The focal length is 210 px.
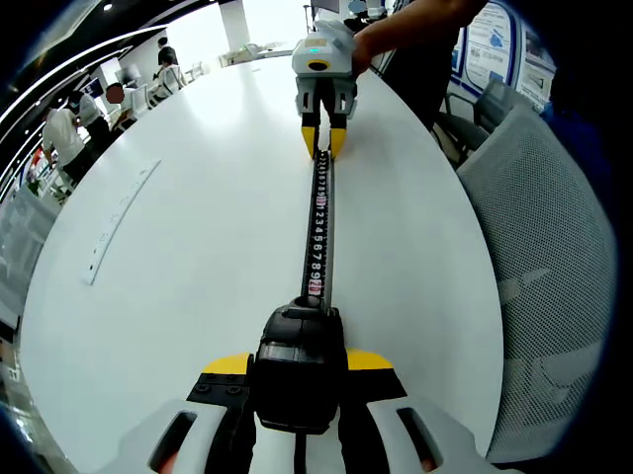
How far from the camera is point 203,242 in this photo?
232 millimetres

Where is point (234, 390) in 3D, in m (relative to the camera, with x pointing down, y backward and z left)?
(0.056, -0.067, 0.028)

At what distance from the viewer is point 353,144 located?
1.028 ft

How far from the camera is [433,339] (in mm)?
160

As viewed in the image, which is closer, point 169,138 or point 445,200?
point 445,200

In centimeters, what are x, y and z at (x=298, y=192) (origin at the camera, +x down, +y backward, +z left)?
(-7.4, -26.0, 0.9)

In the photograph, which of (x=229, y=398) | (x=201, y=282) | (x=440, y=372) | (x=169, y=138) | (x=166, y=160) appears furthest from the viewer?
(x=169, y=138)

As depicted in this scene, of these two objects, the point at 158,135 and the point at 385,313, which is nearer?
the point at 385,313

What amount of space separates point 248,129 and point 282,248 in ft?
0.983

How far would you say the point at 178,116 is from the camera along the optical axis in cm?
52.3

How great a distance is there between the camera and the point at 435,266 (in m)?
0.197

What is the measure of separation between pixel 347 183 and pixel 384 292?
0.151 metres

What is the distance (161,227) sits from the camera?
0.252 metres

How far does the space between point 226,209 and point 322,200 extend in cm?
12.4

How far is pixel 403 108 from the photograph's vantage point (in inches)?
16.34

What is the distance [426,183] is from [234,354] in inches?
12.73

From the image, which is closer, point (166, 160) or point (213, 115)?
point (166, 160)

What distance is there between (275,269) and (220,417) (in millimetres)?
164

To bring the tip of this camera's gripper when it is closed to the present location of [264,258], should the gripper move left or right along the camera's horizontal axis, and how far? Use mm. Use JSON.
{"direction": "left", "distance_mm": 45}

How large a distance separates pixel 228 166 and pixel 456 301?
0.364 m

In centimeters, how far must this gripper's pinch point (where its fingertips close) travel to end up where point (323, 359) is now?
3.4

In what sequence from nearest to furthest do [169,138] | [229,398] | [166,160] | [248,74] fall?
[229,398], [166,160], [169,138], [248,74]

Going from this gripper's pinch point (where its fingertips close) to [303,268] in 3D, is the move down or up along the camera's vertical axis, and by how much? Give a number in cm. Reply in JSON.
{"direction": "up", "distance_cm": 4.1}

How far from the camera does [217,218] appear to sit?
249 millimetres

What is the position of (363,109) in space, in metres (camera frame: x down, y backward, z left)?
(-0.333, -0.401, -0.138)

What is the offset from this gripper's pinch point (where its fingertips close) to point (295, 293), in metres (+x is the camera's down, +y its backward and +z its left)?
(-0.018, -0.078, 0.013)

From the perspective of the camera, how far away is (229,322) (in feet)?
0.600
